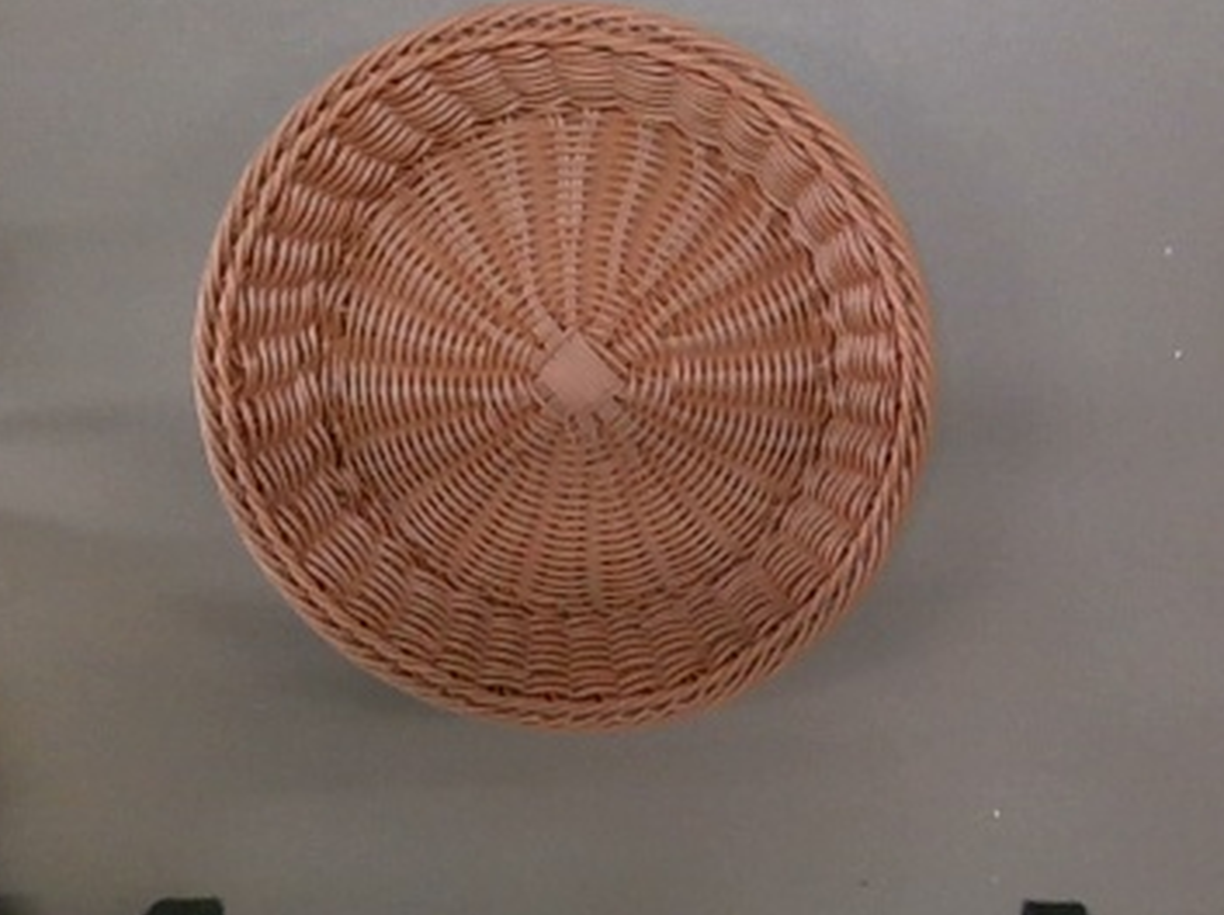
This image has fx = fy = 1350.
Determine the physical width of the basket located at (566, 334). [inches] approximately 11.4 in
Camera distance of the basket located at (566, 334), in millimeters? approximately 576 mm
